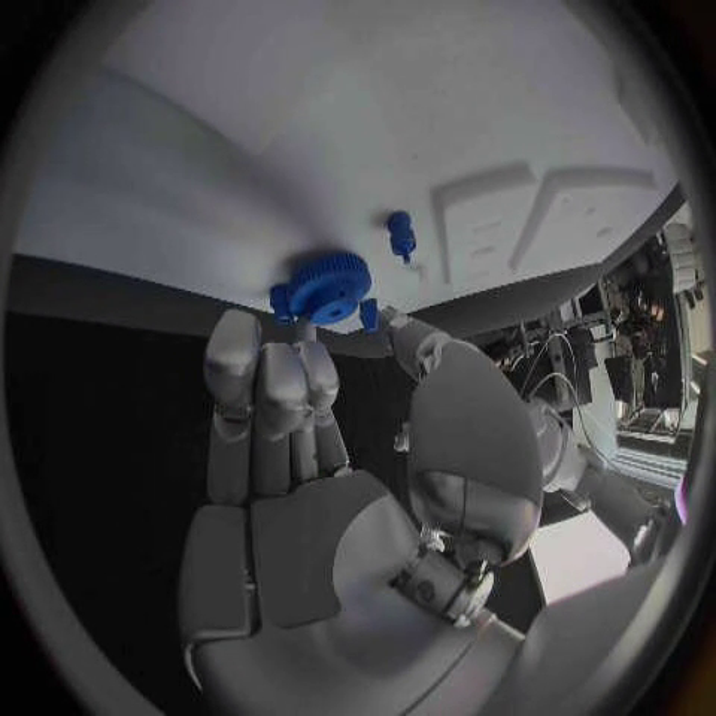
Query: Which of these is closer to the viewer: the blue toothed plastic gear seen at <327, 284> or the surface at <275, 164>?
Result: the surface at <275, 164>
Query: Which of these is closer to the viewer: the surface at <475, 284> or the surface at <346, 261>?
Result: the surface at <346, 261>
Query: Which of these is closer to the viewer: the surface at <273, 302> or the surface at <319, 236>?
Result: the surface at <319, 236>
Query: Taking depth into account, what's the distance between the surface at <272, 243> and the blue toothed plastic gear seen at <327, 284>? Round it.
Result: 0.04 m
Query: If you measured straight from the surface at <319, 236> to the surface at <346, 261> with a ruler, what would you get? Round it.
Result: 0.02 m
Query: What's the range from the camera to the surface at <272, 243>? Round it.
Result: 0.10 m
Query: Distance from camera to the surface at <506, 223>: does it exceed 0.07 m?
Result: yes
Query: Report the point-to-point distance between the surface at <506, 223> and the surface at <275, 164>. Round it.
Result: 0.13 m
